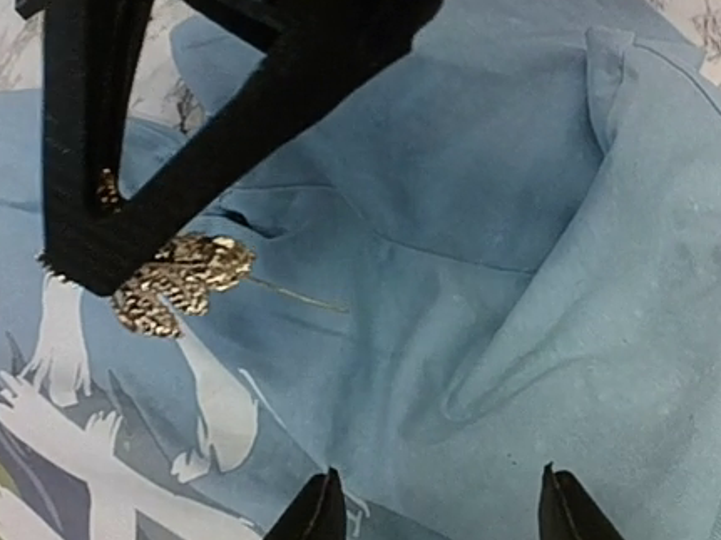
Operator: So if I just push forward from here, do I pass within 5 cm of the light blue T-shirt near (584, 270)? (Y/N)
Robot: Y
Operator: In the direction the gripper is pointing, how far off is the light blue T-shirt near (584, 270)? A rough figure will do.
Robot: 6 cm
